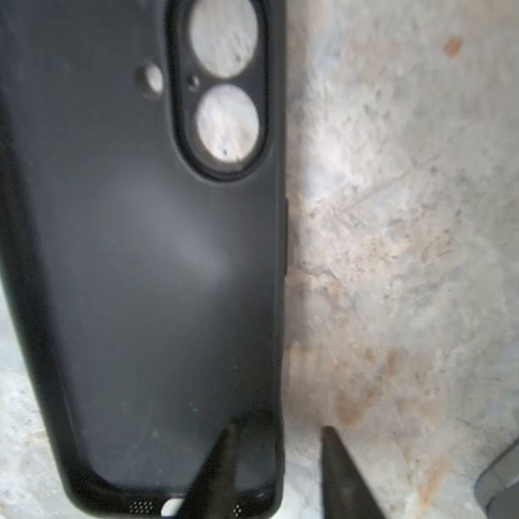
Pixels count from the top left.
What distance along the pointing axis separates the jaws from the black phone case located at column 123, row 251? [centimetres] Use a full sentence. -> Counting only the direction the gripper points, the black phone case located at column 123, row 251 is ahead of the jaw tips by 1.5cm.
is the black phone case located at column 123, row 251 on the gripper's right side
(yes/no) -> No.
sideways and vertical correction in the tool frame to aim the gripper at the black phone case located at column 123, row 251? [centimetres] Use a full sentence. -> The alignment correction needed for the black phone case located at column 123, row 251 in the end effector's frame is 4.1cm to the left and 5.7cm up.
